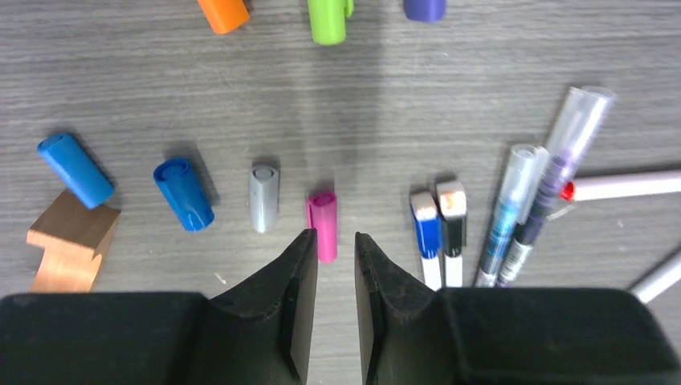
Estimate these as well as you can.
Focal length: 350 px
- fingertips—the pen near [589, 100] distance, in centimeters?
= 11.3
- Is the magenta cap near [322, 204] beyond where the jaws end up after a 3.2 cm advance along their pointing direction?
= No.
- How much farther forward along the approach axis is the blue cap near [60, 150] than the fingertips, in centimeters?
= 1.6
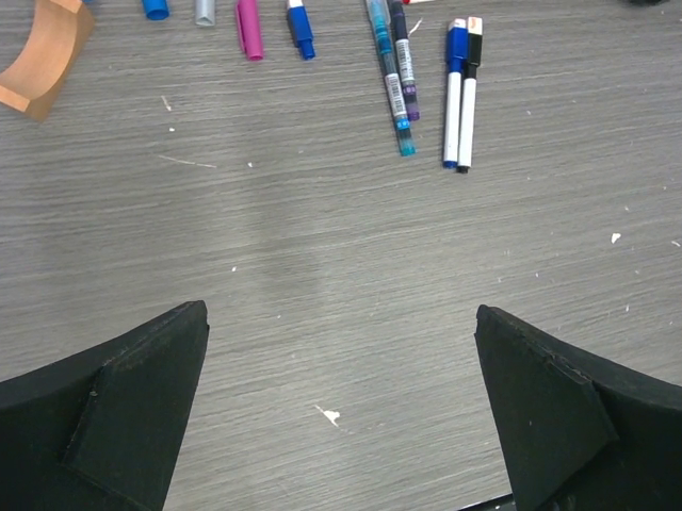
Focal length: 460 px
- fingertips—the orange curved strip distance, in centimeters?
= 25.5
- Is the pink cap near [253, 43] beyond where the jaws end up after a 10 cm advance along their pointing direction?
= Yes.
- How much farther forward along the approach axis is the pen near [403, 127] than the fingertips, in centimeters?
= 20.7
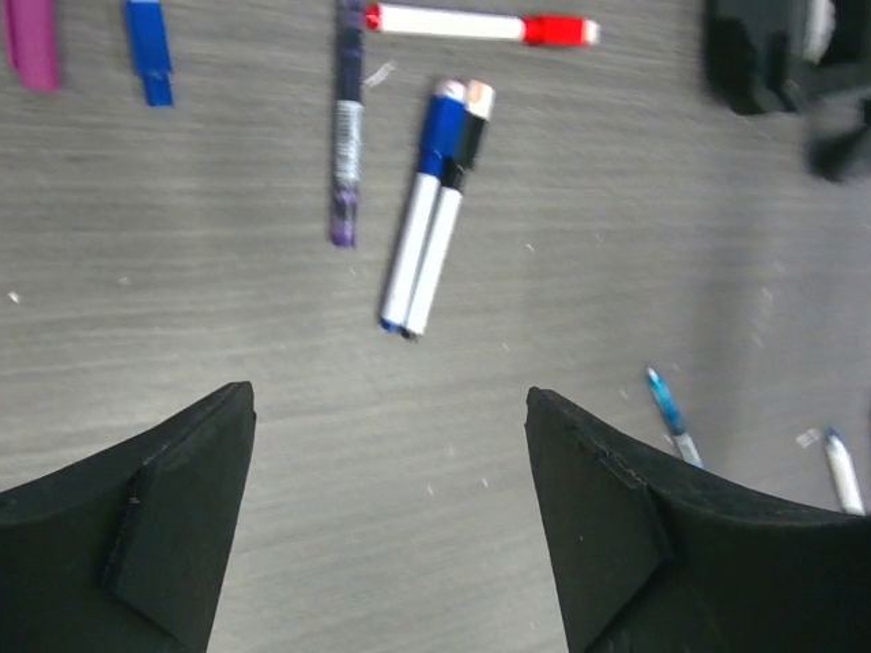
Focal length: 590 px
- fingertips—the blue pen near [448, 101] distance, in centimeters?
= 15.1
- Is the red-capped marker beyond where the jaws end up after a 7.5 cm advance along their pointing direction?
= Yes.
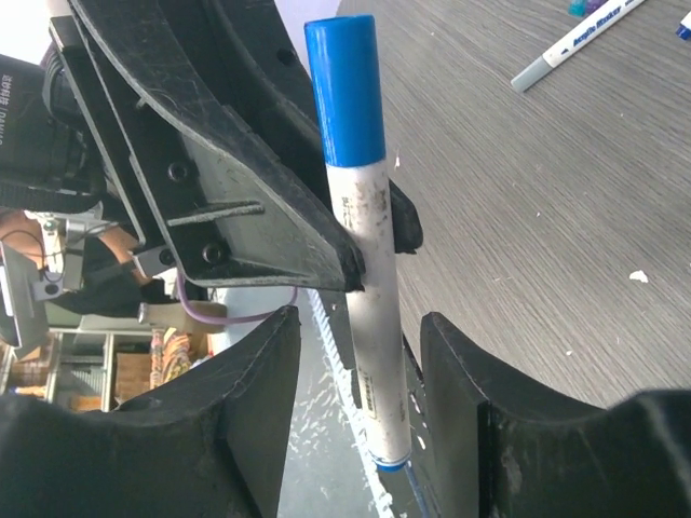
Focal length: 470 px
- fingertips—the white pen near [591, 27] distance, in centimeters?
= 26.1
